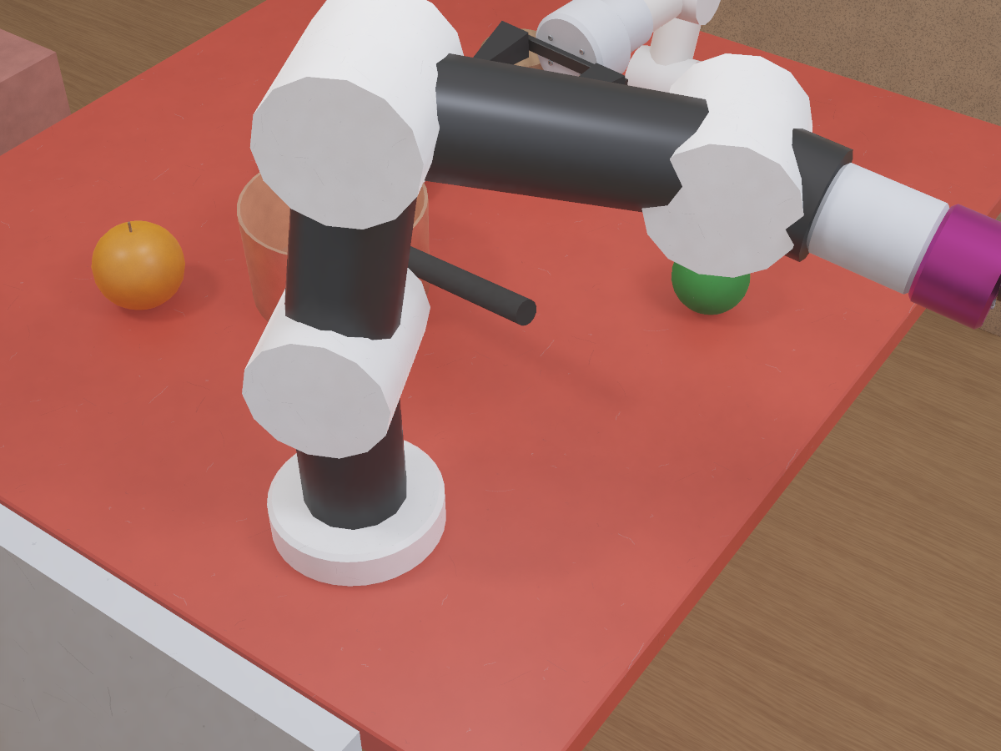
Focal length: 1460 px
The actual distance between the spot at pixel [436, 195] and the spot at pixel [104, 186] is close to 34cm.
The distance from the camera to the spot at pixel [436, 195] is 146cm.
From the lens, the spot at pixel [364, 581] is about 108cm away.
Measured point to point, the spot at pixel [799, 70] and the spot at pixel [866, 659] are 80cm apart.
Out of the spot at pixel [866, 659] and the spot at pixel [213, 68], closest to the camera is the spot at pixel [213, 68].
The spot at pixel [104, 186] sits 148cm from the camera.
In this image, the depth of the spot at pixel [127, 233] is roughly 130cm.
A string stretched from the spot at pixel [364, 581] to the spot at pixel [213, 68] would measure 80cm.
